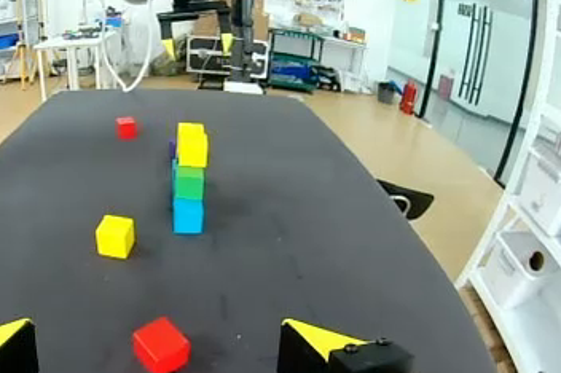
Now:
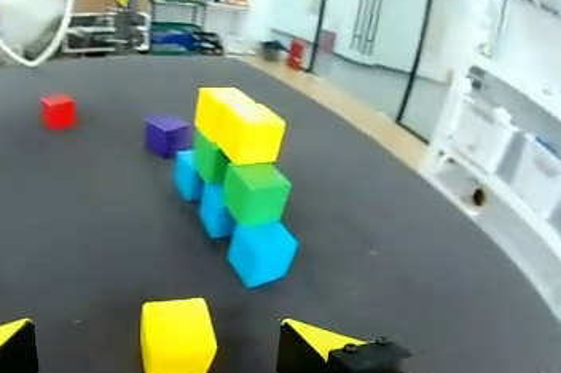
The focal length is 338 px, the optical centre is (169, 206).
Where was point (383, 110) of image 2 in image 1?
[484, 165]
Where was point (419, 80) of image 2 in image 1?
[519, 133]
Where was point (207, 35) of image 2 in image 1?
[326, 70]
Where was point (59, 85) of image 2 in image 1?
[139, 110]
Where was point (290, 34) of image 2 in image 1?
[407, 76]
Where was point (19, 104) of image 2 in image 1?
[107, 120]
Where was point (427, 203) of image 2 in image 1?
[376, 225]
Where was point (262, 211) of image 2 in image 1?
[184, 192]
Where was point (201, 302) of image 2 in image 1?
[128, 222]
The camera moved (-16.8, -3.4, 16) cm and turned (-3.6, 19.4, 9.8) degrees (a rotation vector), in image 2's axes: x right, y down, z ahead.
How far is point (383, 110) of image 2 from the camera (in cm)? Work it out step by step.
In image 1: (484, 165)
Lens distortion: too large to triangulate
Estimated depth ~ 324.2 cm
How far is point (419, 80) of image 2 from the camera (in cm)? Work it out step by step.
In image 1: (519, 133)
Lens distortion: too large to triangulate
Estimated depth ~ 264.5 cm
